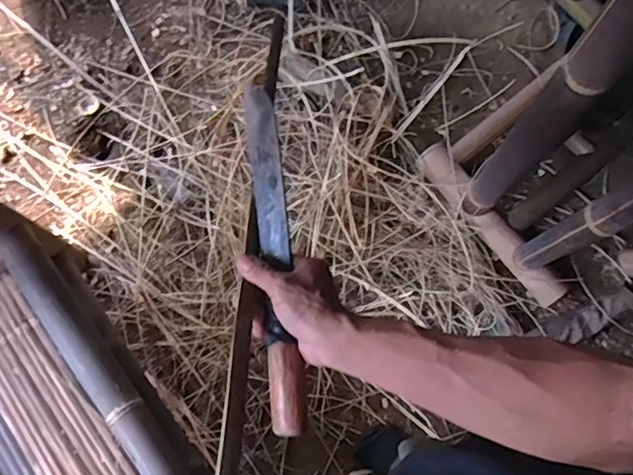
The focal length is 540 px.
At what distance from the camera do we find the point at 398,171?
4.439 ft

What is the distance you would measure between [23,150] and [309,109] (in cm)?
76.7

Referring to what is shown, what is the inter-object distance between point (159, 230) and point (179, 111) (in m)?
0.33

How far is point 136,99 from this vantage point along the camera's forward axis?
1.45m

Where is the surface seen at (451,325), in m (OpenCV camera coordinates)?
(0.322, 0.209, 1.286)

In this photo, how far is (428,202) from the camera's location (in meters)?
1.34

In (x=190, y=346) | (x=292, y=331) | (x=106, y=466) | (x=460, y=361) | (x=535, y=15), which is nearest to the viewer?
(x=460, y=361)

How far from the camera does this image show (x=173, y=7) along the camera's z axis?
1525mm

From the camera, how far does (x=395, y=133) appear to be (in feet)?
4.52

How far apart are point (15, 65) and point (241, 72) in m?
0.64

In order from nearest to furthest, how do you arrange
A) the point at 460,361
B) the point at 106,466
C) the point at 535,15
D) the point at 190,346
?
the point at 460,361 → the point at 106,466 → the point at 190,346 → the point at 535,15

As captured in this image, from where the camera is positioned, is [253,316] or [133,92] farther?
[133,92]

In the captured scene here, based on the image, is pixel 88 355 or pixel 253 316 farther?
pixel 88 355

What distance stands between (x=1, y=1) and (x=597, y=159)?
5.504 feet

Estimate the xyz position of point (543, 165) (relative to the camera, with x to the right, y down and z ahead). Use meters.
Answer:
(0.584, -0.185, 1.387)

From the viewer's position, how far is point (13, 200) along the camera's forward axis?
140.1cm

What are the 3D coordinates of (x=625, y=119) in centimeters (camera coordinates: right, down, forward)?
(77.1, -29.3, 134.7)

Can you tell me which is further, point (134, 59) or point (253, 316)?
point (134, 59)

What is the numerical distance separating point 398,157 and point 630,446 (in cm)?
106.2

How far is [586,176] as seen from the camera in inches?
54.58

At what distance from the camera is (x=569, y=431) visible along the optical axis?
0.38 metres

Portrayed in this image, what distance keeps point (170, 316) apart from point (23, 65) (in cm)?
83.9

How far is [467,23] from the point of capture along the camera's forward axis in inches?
58.33
